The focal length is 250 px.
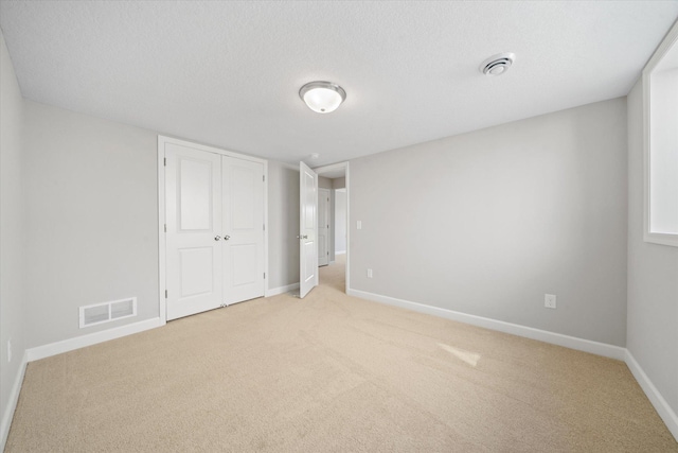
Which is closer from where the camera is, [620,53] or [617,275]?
[620,53]

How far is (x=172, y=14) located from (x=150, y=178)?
6.62 feet

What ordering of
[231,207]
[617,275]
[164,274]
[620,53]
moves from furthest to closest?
[231,207]
[164,274]
[617,275]
[620,53]

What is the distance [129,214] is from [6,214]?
3.51 ft

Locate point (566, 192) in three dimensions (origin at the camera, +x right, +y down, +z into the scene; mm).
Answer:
(2066, -308, 2275)

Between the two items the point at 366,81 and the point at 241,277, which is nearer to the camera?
the point at 366,81

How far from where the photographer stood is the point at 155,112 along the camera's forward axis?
2.31 metres

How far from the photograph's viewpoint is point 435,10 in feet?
4.00

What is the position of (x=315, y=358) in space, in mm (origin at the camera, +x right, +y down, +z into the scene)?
(-198, 1093, 2082)

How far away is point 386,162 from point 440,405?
2849mm

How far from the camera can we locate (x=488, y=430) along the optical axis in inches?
53.4

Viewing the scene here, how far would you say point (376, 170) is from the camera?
366 cm

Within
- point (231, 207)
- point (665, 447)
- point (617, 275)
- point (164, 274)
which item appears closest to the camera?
point (665, 447)

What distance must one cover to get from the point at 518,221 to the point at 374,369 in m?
2.01

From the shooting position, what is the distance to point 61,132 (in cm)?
223

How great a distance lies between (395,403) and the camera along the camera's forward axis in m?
1.55

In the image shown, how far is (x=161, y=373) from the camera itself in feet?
6.15

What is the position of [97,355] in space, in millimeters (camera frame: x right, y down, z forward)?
(-2056, 1102, 2135)

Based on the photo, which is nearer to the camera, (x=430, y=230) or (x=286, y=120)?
(x=286, y=120)

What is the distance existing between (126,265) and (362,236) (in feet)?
9.39

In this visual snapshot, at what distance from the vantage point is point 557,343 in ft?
7.58

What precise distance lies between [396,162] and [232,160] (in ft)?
7.45

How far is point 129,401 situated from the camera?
1.58 m
